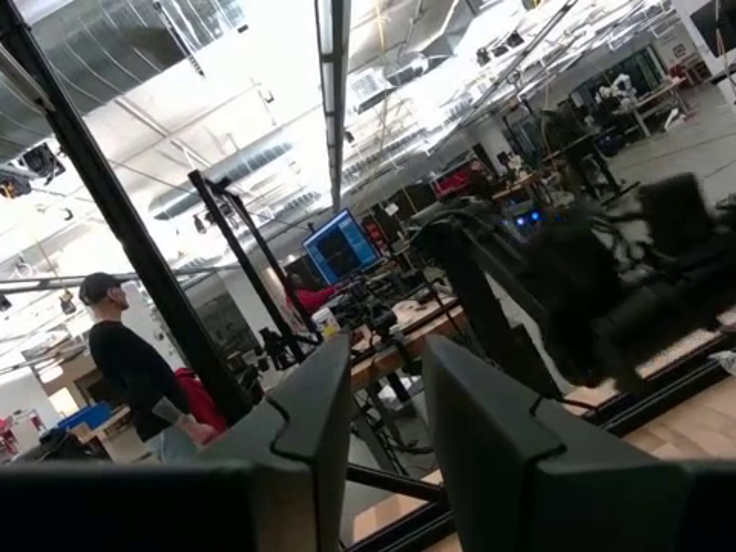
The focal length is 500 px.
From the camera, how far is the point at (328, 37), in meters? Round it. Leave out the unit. 2.8
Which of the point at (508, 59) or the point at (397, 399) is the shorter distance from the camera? point at (397, 399)
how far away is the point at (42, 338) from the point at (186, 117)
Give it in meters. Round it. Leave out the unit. 2.9
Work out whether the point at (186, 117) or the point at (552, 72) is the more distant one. point at (552, 72)
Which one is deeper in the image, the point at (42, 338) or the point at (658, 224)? point at (42, 338)
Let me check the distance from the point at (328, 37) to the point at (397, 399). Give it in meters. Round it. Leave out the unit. 2.3
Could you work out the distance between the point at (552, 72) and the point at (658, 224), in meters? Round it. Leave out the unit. 6.3
